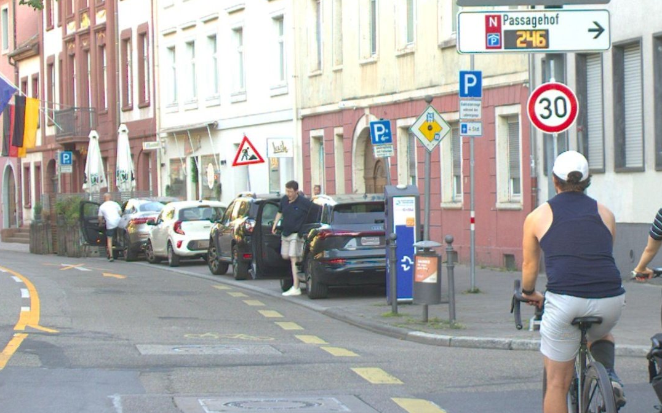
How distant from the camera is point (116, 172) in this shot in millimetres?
66046

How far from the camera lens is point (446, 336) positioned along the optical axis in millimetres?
23675

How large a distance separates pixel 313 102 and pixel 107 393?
3917 cm

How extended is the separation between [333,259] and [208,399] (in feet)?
57.1

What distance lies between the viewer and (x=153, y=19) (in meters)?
72.6

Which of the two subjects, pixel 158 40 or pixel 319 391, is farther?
pixel 158 40

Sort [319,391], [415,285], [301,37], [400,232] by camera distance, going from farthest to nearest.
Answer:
[301,37], [400,232], [415,285], [319,391]

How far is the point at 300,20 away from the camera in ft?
187

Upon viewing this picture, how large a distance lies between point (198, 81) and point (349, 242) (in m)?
35.0

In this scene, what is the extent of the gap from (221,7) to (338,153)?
37.5 ft

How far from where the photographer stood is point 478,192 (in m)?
42.7

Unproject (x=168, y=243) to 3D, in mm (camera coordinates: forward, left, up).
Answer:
(50814, 3916, -878)

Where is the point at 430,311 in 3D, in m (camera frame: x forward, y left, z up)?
(27.92, -1.32, -1.39)

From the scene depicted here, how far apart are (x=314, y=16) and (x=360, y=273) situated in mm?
23294

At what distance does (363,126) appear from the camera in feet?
164

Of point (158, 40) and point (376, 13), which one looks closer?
point (376, 13)

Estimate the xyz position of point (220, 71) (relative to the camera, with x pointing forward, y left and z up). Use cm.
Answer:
(6419, 336, 408)

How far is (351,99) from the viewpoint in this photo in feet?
170

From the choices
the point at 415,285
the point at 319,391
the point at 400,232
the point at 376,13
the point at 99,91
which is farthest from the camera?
the point at 99,91

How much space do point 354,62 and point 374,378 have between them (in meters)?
34.3

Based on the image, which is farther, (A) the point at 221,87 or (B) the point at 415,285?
(A) the point at 221,87

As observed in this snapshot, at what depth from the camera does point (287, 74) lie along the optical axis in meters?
57.5

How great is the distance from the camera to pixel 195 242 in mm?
47806
